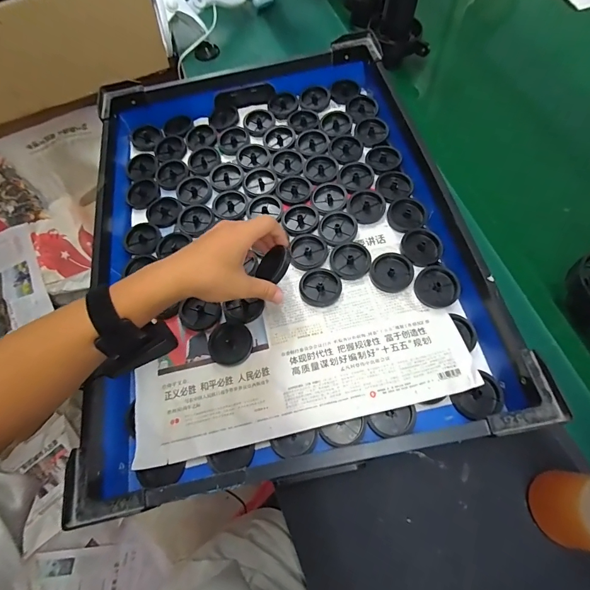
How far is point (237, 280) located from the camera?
0.347 m

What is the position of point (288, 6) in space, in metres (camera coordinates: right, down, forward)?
(-0.015, -0.650, 0.799)

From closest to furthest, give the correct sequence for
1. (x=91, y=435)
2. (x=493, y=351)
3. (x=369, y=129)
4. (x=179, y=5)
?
(x=91, y=435), (x=493, y=351), (x=369, y=129), (x=179, y=5)

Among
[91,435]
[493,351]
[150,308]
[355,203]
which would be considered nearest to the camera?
[150,308]

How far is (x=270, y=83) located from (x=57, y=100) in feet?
1.874

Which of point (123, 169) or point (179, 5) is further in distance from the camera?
point (179, 5)

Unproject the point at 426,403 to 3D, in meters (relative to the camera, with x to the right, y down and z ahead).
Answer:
(0.144, 0.119, 0.390)

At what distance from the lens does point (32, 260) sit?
882mm

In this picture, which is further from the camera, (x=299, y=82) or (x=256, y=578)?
(x=299, y=82)

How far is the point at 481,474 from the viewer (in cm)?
37.2

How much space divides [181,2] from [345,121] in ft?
1.457

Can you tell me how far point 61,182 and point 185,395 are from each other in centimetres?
83.3

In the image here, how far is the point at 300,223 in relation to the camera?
50.8 cm

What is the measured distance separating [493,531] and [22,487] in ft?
1.415

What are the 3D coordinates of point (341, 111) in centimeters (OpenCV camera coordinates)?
(8.0, -31.3, 60.5)

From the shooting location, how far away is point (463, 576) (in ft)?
1.123

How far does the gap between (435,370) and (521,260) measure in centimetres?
22.3

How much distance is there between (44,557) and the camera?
100.0 centimetres

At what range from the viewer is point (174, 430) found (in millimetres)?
400

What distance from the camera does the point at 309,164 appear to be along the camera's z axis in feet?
1.815

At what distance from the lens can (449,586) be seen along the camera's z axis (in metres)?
0.341

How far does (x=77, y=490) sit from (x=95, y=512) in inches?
1.05

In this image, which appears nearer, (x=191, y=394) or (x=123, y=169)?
(x=191, y=394)
